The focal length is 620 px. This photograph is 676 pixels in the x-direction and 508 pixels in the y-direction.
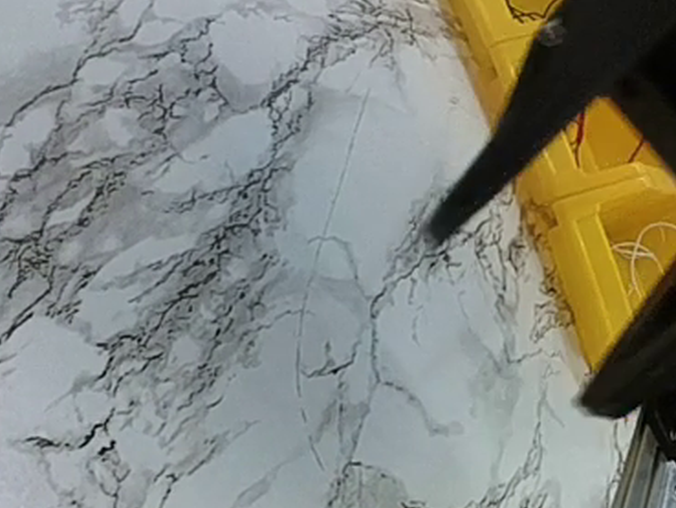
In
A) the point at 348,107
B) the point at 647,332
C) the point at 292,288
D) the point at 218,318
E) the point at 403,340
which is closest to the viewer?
the point at 647,332

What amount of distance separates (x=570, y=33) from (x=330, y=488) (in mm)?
184

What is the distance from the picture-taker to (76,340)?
0.188 meters

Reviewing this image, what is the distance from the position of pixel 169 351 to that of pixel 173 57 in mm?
131

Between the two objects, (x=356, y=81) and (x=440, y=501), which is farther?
(x=356, y=81)

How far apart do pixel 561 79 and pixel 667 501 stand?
0.422m

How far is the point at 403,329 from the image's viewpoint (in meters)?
0.284

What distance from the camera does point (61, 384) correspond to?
17.9 cm

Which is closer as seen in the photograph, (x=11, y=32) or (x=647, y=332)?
(x=647, y=332)

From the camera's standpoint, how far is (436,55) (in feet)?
1.347

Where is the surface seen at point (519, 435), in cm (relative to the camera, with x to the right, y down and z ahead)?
(9.5, 9.6, 30.8)

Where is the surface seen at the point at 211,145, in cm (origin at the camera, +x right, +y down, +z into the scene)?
(-5.4, -4.6, 25.6)

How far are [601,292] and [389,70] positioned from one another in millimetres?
188

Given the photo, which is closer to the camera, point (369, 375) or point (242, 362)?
point (242, 362)

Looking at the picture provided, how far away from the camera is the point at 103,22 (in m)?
0.243

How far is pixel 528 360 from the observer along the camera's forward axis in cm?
33.9

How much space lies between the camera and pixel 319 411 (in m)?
0.237

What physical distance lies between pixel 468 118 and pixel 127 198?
0.835 feet

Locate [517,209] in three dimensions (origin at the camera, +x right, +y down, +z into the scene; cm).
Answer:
(11.8, -3.0, 39.7)

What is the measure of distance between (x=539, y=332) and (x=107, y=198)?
0.847ft

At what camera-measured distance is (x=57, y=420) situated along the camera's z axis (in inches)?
6.84

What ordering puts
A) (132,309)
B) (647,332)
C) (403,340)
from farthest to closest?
(403,340), (132,309), (647,332)

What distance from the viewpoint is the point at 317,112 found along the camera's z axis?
308mm
